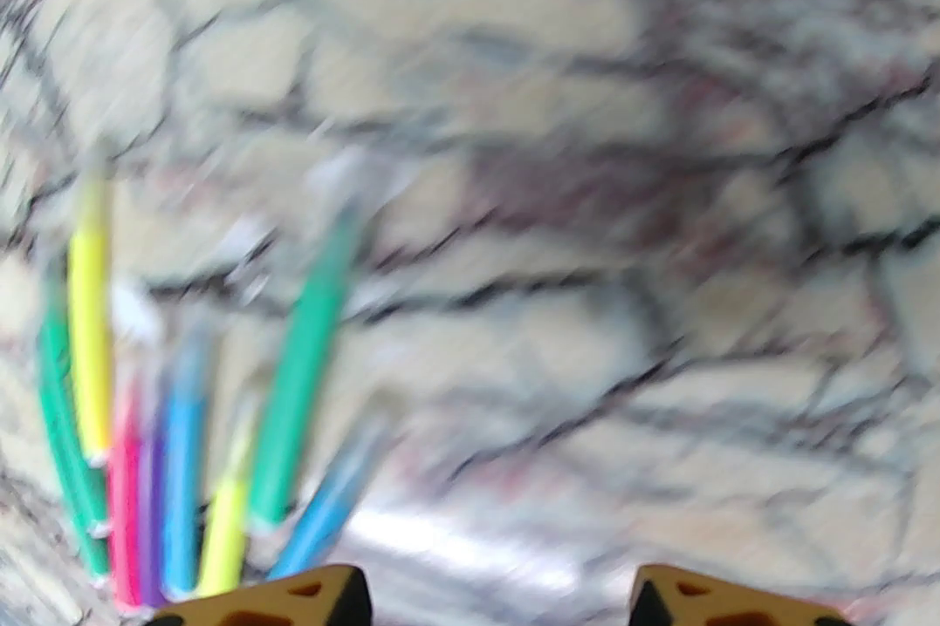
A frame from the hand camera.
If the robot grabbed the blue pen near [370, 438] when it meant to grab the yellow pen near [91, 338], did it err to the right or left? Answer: Right
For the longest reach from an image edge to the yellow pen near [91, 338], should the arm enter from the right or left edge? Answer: Right
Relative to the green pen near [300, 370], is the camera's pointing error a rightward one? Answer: Yes
